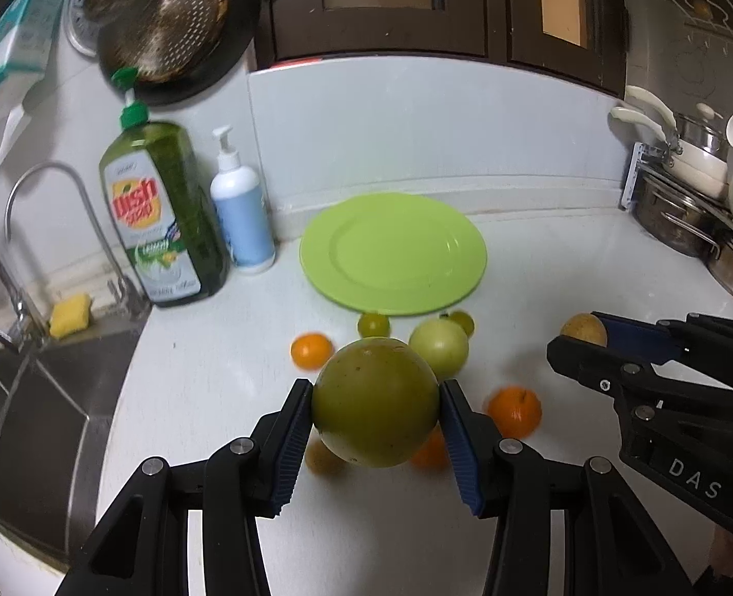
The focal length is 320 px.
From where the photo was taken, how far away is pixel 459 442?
84 mm

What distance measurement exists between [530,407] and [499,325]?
0.388 feet

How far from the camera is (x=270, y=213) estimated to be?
1.386ft

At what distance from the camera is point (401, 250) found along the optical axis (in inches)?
15.27

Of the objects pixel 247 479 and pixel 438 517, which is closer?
pixel 247 479

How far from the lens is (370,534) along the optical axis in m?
0.156

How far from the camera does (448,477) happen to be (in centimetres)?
18.3

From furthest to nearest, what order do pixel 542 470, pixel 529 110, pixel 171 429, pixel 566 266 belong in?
pixel 529 110 → pixel 566 266 → pixel 171 429 → pixel 542 470

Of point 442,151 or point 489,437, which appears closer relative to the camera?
point 489,437

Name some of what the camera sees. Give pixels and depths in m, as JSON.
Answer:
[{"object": "large round yellow-green fruit", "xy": [375, 402], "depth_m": 0.093}, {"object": "pale green round fruit", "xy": [439, 348], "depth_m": 0.227}, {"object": "empty round lime-green plate", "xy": [446, 286], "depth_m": 0.323}]

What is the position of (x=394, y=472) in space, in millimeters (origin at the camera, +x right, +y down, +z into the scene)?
(19, 118, 190)

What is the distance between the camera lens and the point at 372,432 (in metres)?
0.092

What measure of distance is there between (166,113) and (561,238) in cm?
59.6

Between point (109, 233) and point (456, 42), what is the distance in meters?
0.628

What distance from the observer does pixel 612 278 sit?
335 millimetres

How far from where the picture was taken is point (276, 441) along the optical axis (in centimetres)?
7.9

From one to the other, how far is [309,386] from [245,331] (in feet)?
0.729

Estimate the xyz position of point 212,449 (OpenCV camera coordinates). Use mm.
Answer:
(-122, 118, 205)
